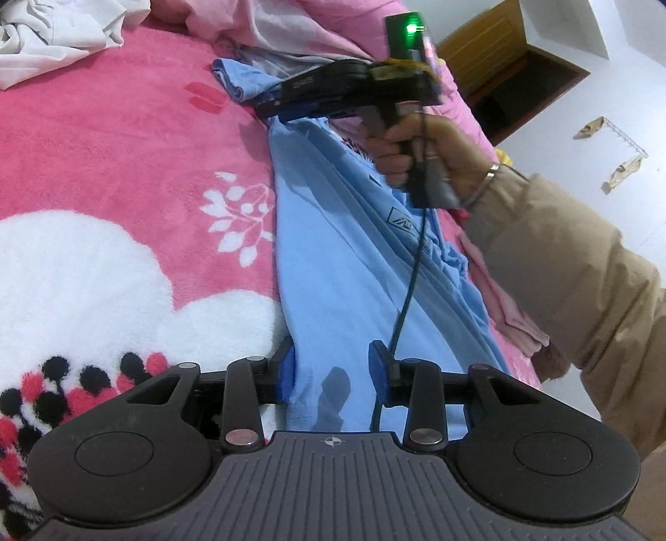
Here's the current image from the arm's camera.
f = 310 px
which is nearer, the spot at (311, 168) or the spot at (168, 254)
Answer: spot at (168, 254)
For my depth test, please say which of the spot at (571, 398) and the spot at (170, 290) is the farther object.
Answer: spot at (571, 398)
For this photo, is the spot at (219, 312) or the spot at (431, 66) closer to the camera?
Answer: spot at (219, 312)
